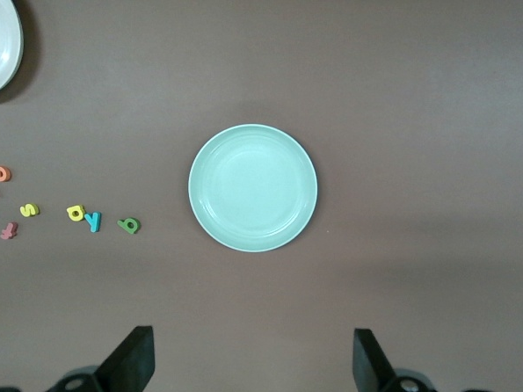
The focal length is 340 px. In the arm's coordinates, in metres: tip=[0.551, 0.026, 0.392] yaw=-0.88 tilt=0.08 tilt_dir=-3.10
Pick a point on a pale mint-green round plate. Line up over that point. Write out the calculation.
Pale mint-green round plate: at (252, 177)
Where the gripper would land: (281, 206)
Gap right in the picture: about -0.044 m
Gap up in the picture: about 0.047 m
Picture right, in the arm's axes = (cos(yaw), sin(yaw)) = (cos(-0.88), sin(-0.88)) = (0.637, -0.771)
Picture up, in the arm's axes = (-sin(yaw), cos(yaw)) = (0.771, 0.637)
Move = gap right * picture right + gap up * picture up = -0.044 * (0.637, -0.771) + 0.047 * (0.771, 0.637) = (0.008, 0.064) m
Target = tip + move = (0.551, 0.026) + (0.008, 0.064) = (0.559, 0.090) m
Length of the move = sqrt(0.008^2 + 0.064^2) = 0.064 m
Lined up before the move (within 0.02 m)? 0.064 >= 0.02, so no
